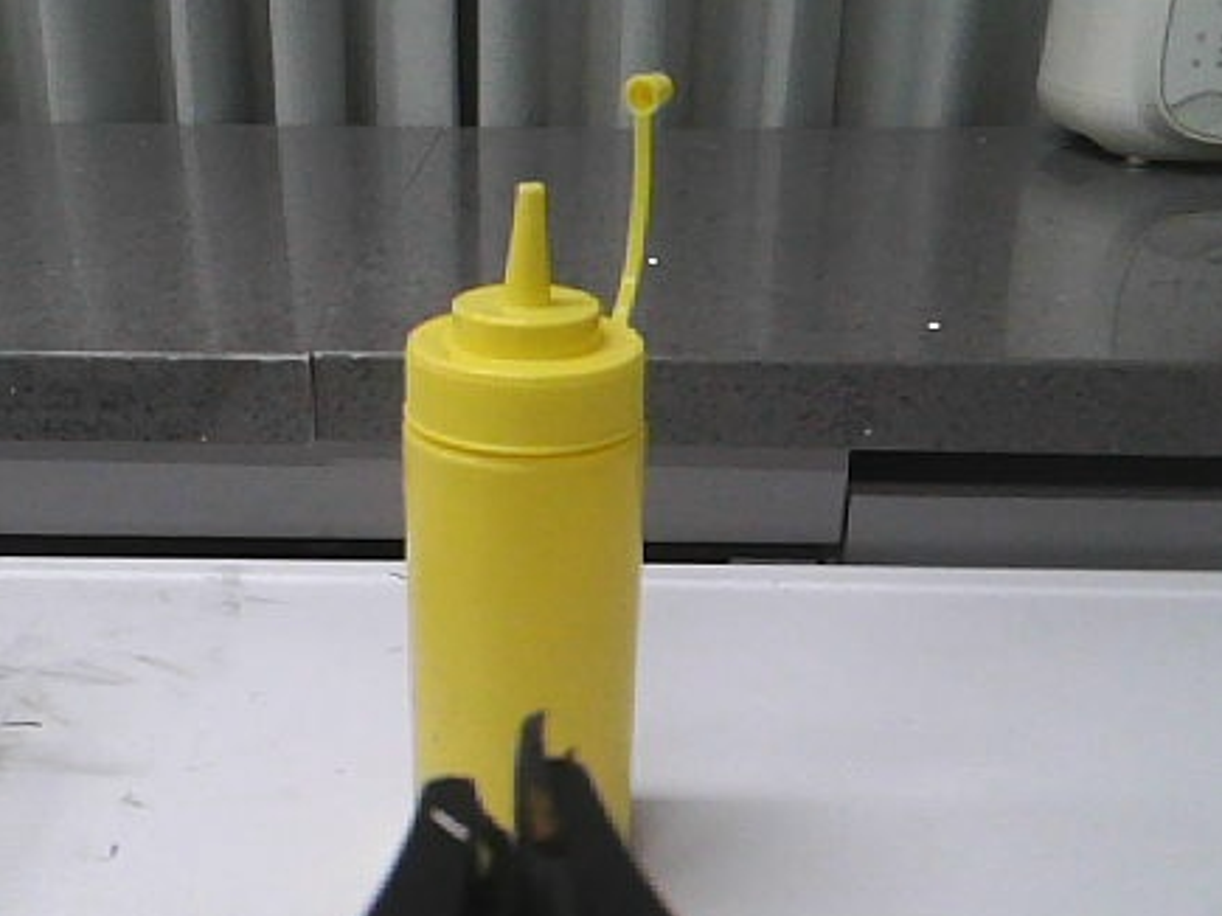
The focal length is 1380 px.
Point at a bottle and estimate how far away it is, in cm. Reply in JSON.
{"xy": [523, 560], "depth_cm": 33.6}
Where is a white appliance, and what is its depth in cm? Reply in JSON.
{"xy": [1217, 4], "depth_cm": 85.9}
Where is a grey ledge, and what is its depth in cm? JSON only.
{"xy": [15, 279], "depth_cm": 68.1}
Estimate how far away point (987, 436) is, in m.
0.56
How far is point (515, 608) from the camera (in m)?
0.34
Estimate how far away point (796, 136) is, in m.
1.09
